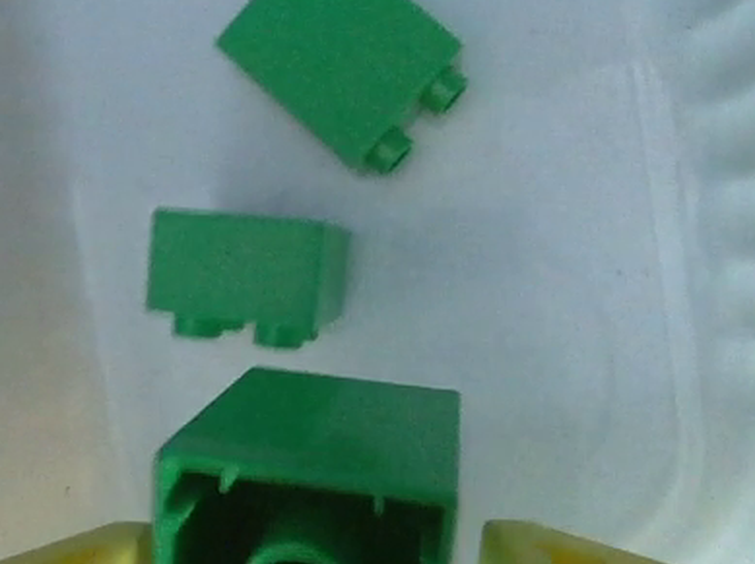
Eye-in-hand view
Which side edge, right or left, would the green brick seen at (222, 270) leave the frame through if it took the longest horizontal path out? right
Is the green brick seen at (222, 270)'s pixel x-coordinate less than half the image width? yes
